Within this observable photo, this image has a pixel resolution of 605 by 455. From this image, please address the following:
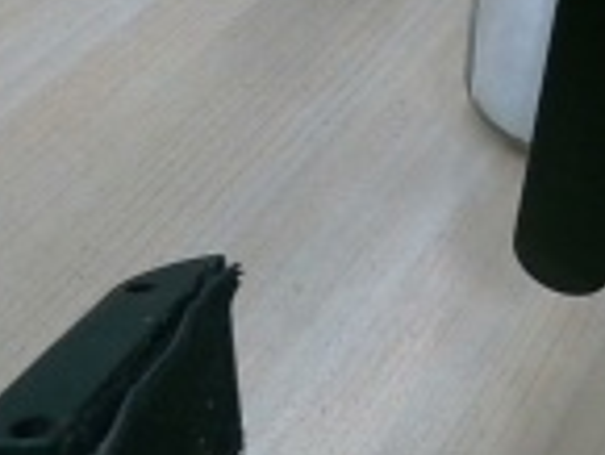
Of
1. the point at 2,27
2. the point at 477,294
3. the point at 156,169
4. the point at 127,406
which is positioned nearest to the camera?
the point at 127,406

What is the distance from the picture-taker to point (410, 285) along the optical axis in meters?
0.154

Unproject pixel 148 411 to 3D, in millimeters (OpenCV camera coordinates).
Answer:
(-12, 15, 78)

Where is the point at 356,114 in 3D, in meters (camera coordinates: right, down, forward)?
(0.011, -0.022, 0.177)

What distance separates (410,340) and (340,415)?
0.017 meters

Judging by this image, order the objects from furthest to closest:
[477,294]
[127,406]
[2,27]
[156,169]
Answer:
[2,27]
[156,169]
[477,294]
[127,406]

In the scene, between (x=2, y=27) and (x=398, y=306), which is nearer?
(x=398, y=306)

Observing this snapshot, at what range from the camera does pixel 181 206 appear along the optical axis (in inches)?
6.58

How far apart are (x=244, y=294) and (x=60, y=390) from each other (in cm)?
8.3

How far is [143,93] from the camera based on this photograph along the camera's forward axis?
0.184 meters

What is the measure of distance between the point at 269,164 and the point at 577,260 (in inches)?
2.66

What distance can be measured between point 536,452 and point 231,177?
74 millimetres

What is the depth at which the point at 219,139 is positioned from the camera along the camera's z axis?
0.176m

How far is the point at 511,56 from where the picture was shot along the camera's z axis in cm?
15.1

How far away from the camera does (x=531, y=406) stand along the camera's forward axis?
0.454 feet

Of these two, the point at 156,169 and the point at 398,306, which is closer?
the point at 398,306

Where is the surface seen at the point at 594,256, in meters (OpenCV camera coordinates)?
(0.040, 0.004, 0.121)

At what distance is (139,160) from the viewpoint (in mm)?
174

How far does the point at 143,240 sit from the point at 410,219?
0.151ft

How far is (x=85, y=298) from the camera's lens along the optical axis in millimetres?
158

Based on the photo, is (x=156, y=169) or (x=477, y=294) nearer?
(x=477, y=294)

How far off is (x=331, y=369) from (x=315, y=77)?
2.55 inches

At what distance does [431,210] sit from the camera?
163mm
